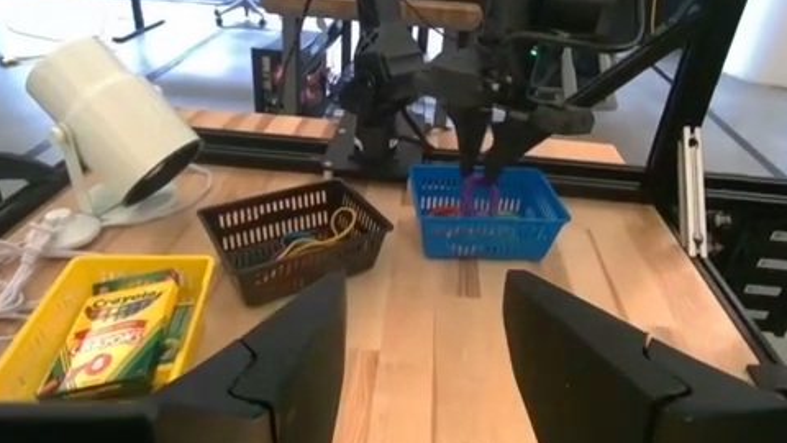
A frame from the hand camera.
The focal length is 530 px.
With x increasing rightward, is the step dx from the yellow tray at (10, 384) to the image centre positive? yes
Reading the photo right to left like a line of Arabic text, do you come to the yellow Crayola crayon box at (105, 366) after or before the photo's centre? after
